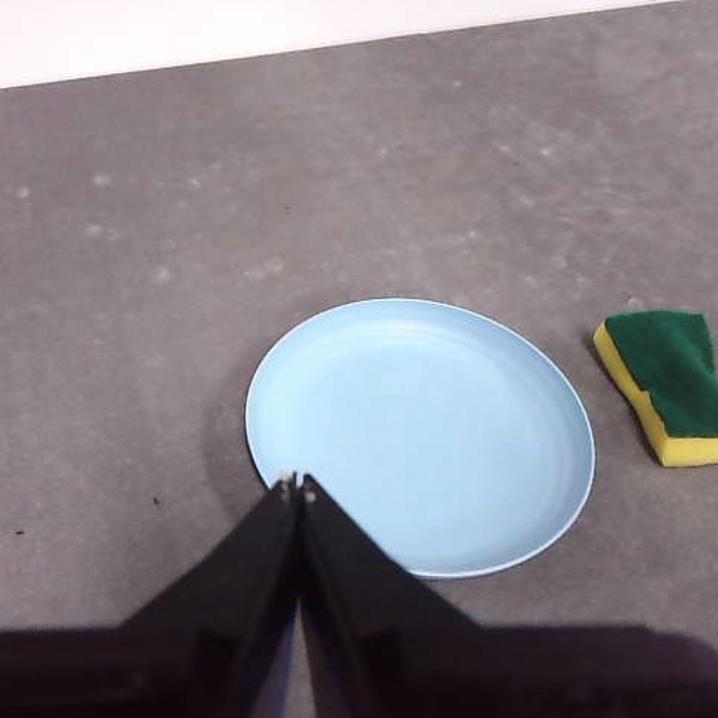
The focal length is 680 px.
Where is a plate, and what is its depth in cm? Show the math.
Pixel: (437, 425)
Opposite edges: (278, 341), (574, 518)
Apparent size = √((574 − 278)² + (518 − 341)²) = 345 px
Actual size ≈ 20.1 cm
Depth = focal length × actual size / apparent size = 680 × 20.1 / 345 = 39.6 cm
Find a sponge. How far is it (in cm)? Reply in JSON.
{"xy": [655, 355], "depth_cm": 43.9}
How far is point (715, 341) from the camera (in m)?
0.49
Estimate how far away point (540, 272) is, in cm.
54.0
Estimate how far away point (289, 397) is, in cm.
43.1
